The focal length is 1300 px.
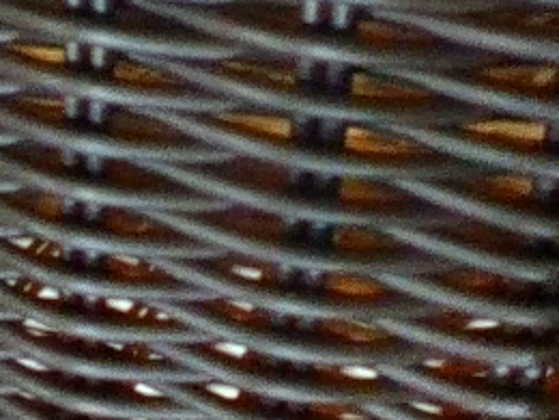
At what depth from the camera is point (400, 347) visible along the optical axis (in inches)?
6.75

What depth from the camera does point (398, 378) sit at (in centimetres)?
17.2

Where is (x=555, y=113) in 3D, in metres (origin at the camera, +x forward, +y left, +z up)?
(0.153, -0.031, 0.011)

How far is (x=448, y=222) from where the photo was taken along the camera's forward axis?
0.531 ft

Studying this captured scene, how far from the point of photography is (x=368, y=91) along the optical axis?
15.8 cm

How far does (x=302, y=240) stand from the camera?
167 mm

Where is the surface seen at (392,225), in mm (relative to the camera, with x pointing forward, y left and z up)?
(162, -14, -2)

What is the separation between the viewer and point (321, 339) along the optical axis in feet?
0.568

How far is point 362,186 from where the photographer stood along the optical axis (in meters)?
0.163

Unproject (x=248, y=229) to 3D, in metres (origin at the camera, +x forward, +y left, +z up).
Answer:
(0.168, 0.004, -0.002)

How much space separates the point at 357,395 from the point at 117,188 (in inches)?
1.65

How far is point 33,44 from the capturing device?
0.161 m

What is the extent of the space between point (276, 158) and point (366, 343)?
0.094ft

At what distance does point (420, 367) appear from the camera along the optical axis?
172 mm
